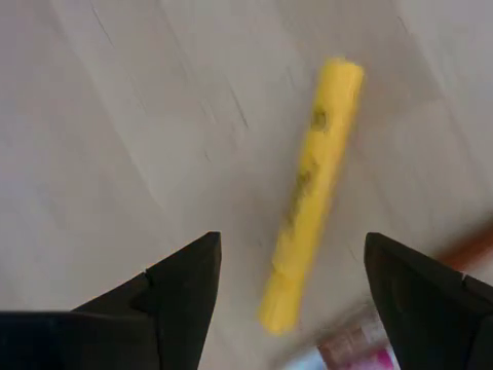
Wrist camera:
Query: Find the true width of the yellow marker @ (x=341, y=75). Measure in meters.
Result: 0.016 meters
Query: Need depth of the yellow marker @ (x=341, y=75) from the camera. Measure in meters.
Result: 0.131 meters
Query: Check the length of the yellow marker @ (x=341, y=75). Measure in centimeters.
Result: 11.7 centimeters
